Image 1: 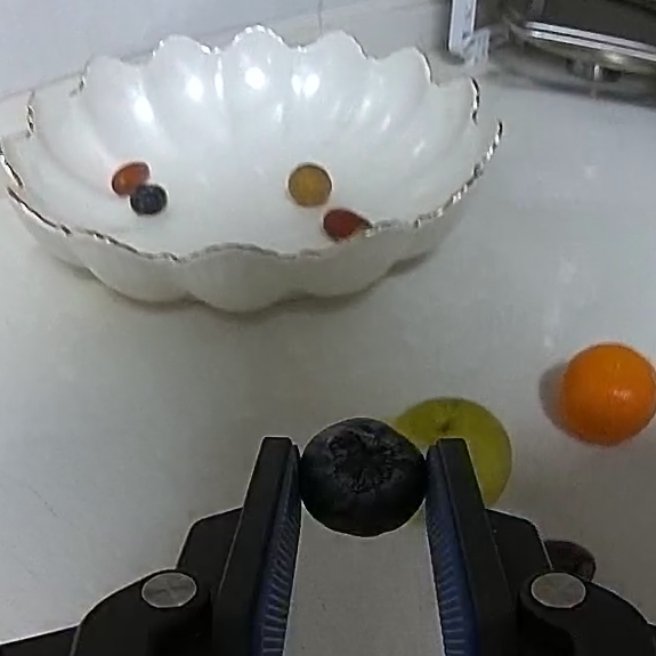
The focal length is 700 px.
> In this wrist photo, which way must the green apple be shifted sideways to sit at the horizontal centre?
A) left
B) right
A) left
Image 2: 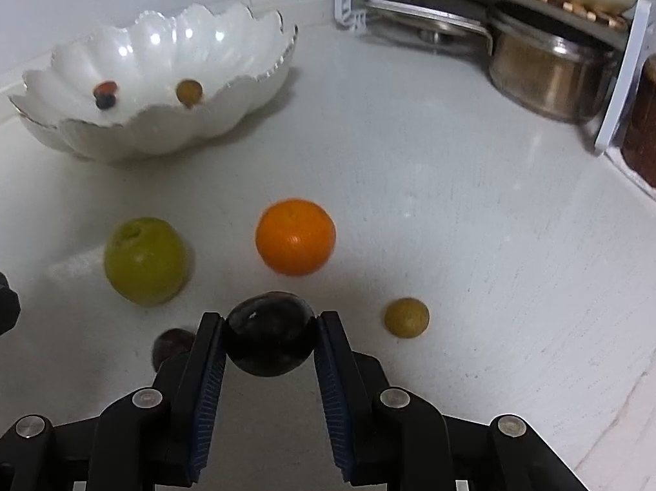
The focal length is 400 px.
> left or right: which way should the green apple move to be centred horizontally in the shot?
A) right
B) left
A) right
